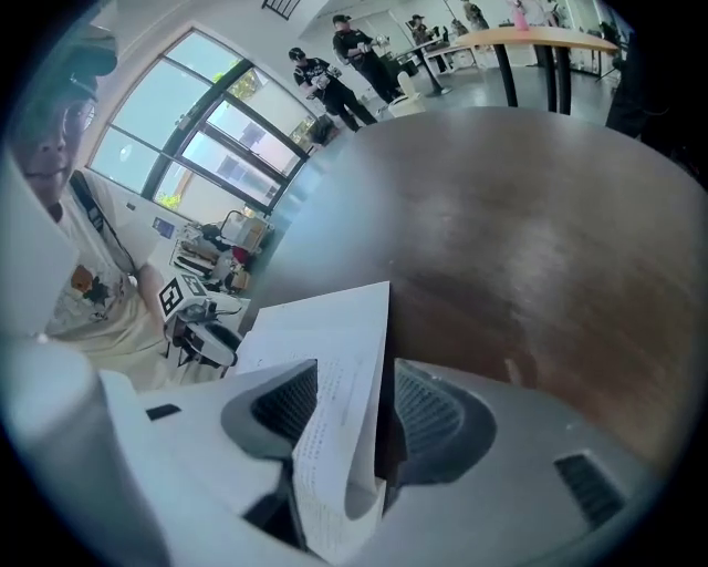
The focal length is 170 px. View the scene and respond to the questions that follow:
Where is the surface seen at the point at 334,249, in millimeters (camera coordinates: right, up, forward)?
(-22, 39, 204)

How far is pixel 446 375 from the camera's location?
0.250ft

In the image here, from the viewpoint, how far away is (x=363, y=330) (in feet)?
0.441

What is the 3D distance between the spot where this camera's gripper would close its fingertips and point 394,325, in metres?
0.047

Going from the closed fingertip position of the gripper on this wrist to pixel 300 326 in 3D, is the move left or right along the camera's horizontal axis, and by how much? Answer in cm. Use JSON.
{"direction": "left", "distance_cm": 5.4}

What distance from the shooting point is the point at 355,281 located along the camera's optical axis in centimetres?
16.5

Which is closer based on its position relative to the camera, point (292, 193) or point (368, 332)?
point (368, 332)

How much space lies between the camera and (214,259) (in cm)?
249.9

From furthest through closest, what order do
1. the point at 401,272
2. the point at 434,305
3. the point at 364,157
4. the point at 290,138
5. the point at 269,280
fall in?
the point at 290,138 → the point at 269,280 → the point at 364,157 → the point at 401,272 → the point at 434,305

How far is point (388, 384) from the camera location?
10.7 centimetres

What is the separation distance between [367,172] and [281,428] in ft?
0.954

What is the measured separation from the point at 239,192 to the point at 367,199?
421.5 cm

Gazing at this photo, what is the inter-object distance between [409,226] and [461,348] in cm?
11.0

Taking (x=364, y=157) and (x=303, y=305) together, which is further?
(x=364, y=157)

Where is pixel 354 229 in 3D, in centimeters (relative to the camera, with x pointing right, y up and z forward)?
(0.2, 6.1, 19.4)

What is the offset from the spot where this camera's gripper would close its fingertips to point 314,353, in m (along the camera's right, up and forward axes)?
(-0.029, -0.016, 0.043)

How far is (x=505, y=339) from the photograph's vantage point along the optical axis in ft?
0.248

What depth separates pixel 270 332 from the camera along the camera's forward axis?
219 mm

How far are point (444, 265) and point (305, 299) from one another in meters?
0.160

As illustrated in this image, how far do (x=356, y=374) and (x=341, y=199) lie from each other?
0.753 feet

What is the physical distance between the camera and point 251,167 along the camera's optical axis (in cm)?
293.0

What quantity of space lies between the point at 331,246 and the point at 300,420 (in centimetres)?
18.3

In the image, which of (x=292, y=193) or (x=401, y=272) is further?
(x=292, y=193)

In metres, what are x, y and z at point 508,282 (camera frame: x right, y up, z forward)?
(0.099, -0.001, 0.084)

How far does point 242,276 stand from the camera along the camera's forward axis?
2650 millimetres

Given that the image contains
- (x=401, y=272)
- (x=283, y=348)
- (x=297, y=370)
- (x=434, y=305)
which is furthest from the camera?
(x=283, y=348)

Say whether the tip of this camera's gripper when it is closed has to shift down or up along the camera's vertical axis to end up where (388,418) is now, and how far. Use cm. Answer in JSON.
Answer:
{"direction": "down", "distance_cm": 4.1}
